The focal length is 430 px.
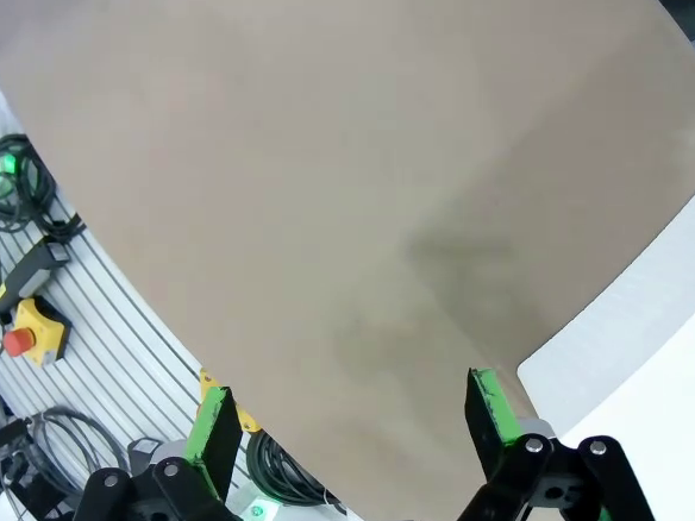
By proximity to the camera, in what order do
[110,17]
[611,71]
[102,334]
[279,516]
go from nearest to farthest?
1. [611,71]
2. [110,17]
3. [279,516]
4. [102,334]

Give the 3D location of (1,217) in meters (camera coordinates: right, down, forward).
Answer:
(-0.523, -0.069, 0.498)

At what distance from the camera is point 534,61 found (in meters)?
0.32

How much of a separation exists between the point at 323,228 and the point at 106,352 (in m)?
0.42

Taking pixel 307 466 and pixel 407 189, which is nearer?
pixel 407 189

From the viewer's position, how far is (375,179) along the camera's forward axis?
353mm

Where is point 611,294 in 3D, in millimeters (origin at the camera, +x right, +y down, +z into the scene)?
(230, 29, 327)

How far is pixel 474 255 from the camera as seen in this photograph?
353 millimetres

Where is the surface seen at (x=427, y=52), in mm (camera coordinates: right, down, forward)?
(67, -177, 333)

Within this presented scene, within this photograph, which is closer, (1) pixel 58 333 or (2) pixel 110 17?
(2) pixel 110 17

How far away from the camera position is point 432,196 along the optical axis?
0.35 meters

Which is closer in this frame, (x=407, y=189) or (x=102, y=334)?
(x=407, y=189)

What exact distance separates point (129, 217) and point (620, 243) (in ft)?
1.52

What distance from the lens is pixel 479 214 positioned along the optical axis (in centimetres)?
34.8

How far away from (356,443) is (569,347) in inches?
8.47

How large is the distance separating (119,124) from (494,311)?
39.6 cm

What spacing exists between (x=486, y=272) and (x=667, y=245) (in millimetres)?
170

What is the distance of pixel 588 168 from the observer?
33.1 cm

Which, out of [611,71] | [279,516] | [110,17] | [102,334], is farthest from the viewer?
[102,334]

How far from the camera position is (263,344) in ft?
1.26

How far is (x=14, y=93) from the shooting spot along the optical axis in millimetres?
379

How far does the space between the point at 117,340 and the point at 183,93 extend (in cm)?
37.6

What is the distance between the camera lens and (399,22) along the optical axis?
13.05 inches
